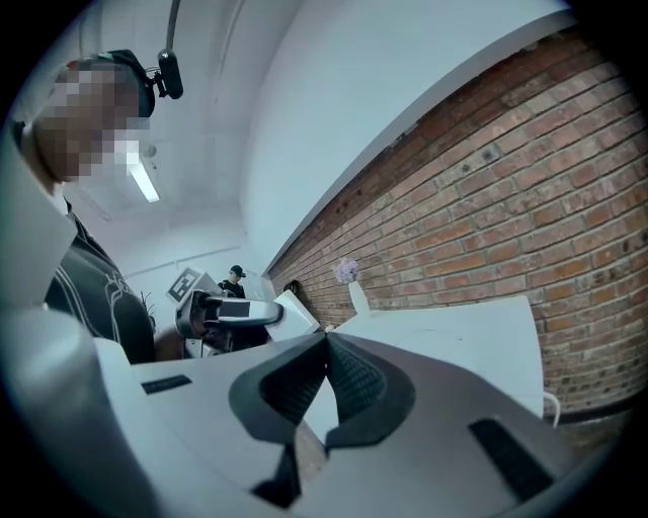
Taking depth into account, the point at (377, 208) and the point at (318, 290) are 90.7cm apart.
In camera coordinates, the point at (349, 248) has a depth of 90.3cm.
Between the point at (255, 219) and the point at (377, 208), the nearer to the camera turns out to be the point at (377, 208).
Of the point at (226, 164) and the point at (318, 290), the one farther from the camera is the point at (226, 164).
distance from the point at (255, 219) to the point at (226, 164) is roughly 106.0cm
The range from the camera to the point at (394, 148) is 52.4cm.
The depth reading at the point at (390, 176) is 58.4cm.
